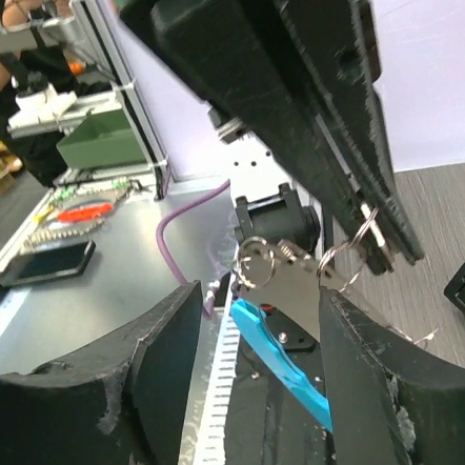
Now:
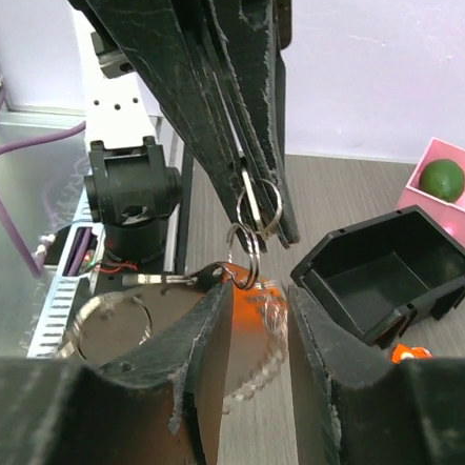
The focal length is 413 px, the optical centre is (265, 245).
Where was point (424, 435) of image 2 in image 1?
on the gripper
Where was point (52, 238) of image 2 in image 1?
[217, 284]
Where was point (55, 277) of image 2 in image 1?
[223, 317]
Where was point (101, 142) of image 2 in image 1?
[244, 197]
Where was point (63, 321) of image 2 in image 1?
[234, 356]
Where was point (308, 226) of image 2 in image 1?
[459, 239]
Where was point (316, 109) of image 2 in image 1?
[450, 116]
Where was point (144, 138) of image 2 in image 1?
[280, 186]
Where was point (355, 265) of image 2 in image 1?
out of view
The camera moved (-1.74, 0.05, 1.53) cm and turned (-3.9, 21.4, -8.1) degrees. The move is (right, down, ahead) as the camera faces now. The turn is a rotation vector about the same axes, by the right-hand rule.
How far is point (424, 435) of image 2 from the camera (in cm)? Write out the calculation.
Same point in image 1: it moves with the camera, so can't triangulate
Depth ≈ 3.3 cm
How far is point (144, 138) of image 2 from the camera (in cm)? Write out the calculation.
Same point in image 1: (280, 186)
Lens distortion: small
With the camera's turn undone = (280, 186) rotated by (3.9, -21.4, 8.1) degrees = (131, 144)
Parallax in x = 131 − 144 = -13 px
Pixels from centre = 131 − 265 = -134 px
Depth = (focal length × move right − pixels from centre × move ahead) ÷ parallax = (413 × (-1.74) − (-134) × 1.53) ÷ (-13) = (-718.62 − (-205.02)) ÷ (-13) = -513.6 ÷ (-13) = 39.5 cm
